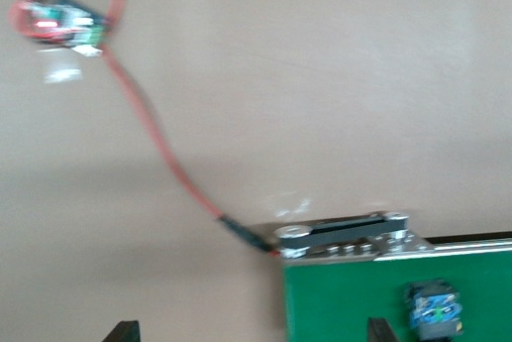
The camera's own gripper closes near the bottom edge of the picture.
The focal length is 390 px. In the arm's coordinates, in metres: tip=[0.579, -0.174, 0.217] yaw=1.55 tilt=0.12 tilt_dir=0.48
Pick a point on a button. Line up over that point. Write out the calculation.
Button: at (434, 315)
Going straight down, the gripper lands at: (257, 202)
Error right in the picture ≈ 0.148 m
Error up in the picture ≈ -0.084 m
Picture right, in the arm's axes = (cos(yaw), sin(yaw)) = (cos(1.55), sin(1.55)) = (0.021, 1.000)
Picture up, in the arm's axes = (-sin(yaw), cos(yaw)) = (-1.000, 0.021)
Move = error right × picture right + error up × picture up = 0.148 × (0.021, 1.000) + (-0.084) × (-1.000, 0.021) = (0.087, 0.146) m
Target = tip + move = (0.579, -0.174) + (0.087, 0.146) = (0.666, -0.028) m
Length of the move = √(0.087² + 0.146²) = 0.170 m
Lined up already (within 0.02 m)? 0.170 ≥ 0.02, so no
